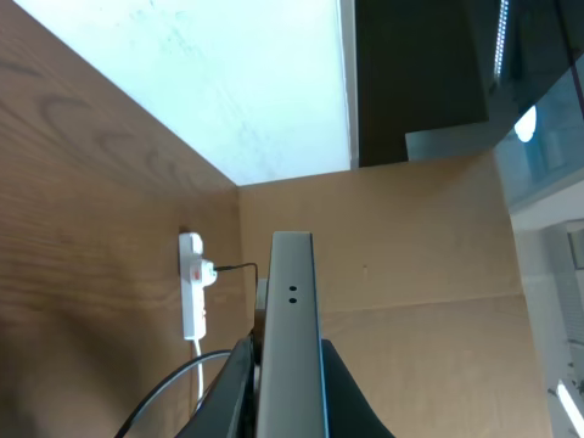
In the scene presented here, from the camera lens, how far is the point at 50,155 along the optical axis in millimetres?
468

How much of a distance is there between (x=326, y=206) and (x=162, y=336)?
648 millimetres

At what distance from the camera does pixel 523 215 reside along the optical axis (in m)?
2.695

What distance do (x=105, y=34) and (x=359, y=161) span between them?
2.508ft

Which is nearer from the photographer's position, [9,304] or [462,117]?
[9,304]

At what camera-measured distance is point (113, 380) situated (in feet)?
1.751

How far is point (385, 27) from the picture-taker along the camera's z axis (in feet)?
2.063

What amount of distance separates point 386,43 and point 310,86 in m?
0.147

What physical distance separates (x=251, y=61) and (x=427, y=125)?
63.2 centimetres

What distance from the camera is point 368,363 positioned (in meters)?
1.073

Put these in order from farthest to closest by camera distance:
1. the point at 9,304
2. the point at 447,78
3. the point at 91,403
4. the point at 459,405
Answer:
the point at 459,405 → the point at 447,78 → the point at 91,403 → the point at 9,304

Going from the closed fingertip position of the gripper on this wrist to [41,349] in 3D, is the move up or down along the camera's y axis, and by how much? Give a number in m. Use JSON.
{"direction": "down", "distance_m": 0.106}

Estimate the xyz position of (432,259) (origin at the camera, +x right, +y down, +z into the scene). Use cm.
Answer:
(39.1, 11.3, 109.1)

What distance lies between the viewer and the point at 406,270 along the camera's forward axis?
3.605ft

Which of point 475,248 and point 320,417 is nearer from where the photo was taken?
point 320,417

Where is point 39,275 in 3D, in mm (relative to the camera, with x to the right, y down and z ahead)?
(-274, 62, 430)

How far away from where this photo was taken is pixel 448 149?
44.93 inches

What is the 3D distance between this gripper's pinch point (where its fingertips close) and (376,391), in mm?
1075

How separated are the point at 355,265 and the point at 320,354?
1.071 meters

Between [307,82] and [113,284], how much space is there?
1.467 feet

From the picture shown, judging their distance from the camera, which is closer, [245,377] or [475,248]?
[245,377]

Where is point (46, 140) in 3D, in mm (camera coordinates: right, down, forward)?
(-287, -92, 464)

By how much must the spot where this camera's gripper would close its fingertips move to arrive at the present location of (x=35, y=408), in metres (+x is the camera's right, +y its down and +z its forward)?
(-0.263, 0.160, 0.309)

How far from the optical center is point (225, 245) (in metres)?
1.082

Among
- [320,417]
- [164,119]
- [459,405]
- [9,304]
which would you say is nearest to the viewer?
[320,417]

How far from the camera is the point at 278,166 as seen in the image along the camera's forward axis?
1.116 m

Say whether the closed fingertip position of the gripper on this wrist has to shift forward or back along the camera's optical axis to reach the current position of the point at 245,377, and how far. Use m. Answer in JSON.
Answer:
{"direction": "back", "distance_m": 0.022}
